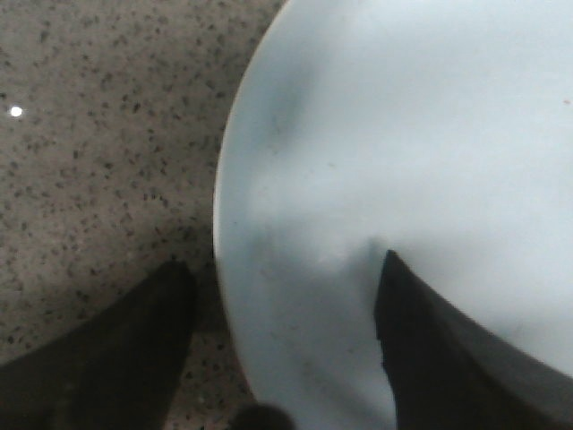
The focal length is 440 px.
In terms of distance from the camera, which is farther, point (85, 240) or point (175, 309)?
point (85, 240)

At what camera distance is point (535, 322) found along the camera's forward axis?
0.416 ft

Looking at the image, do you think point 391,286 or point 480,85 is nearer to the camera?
point 391,286

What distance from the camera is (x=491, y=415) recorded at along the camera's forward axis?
2.67 inches

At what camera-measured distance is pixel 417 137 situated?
0.131 meters

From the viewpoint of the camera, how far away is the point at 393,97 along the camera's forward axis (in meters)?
0.132

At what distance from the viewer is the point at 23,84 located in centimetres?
13.1

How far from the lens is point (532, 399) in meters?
0.064

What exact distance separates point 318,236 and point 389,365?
3.9cm

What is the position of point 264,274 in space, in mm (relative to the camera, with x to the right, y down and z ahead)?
(-6, 22, 123)

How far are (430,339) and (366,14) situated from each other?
0.288ft

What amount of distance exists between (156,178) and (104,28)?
4.8 cm

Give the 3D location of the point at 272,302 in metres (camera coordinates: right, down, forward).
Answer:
(-0.004, 0.030, 0.124)

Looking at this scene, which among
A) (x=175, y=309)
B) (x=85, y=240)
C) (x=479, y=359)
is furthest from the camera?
(x=85, y=240)

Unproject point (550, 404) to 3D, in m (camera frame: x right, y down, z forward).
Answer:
(0.037, 0.030, 0.063)

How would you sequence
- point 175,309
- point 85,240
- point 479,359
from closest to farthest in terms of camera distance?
point 479,359
point 175,309
point 85,240

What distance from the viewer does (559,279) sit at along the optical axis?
0.128 m

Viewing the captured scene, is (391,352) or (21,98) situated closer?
(391,352)

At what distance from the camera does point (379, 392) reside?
0.124 metres

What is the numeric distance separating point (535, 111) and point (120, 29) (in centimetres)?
12.7

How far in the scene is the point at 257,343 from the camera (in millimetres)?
118

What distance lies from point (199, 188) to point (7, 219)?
0.055 m

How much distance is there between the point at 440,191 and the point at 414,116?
2.3 cm
